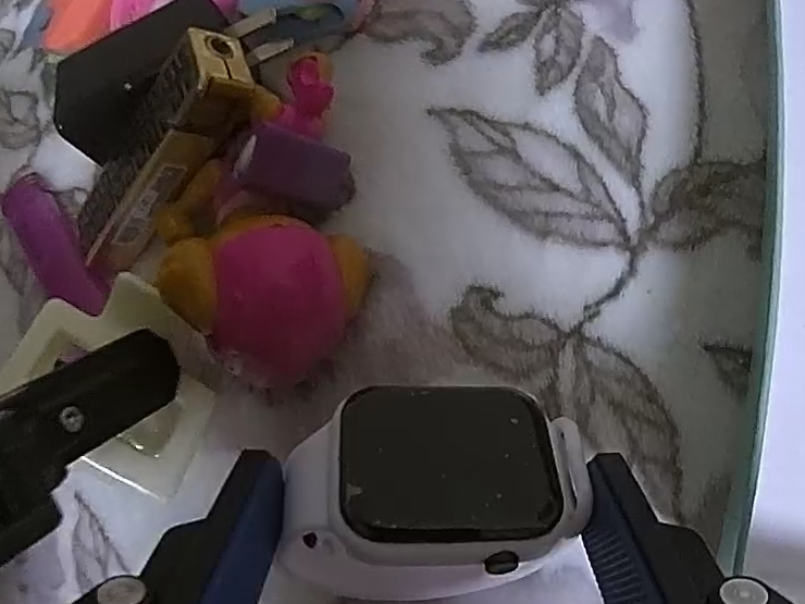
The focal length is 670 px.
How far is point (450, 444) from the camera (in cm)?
10.7
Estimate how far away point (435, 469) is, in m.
0.103
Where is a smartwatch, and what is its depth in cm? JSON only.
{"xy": [425, 491], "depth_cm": 10.0}
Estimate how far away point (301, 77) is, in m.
0.162
